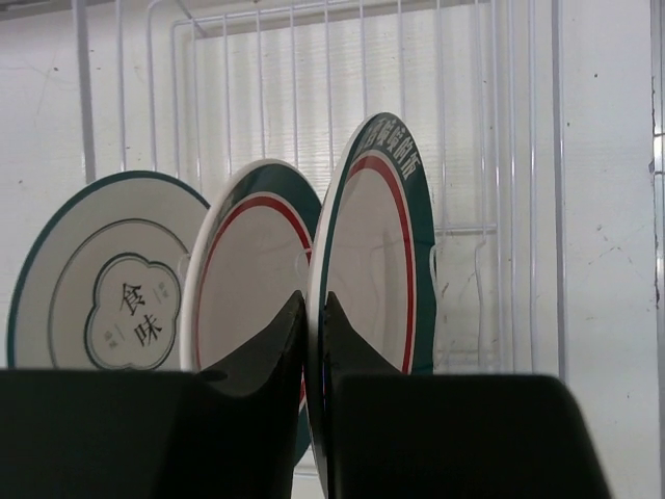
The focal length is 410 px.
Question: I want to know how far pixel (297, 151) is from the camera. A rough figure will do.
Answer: I'd estimate 366 mm.

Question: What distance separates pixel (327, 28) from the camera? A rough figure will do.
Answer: That's 351 mm.

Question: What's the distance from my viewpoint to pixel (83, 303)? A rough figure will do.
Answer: 241 mm, roughly.

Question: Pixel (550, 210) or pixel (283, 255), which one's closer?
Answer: I'd say pixel (283, 255).

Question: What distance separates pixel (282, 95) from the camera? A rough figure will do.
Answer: 365 mm or so.

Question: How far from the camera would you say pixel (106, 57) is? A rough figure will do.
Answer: 394 mm from the camera.

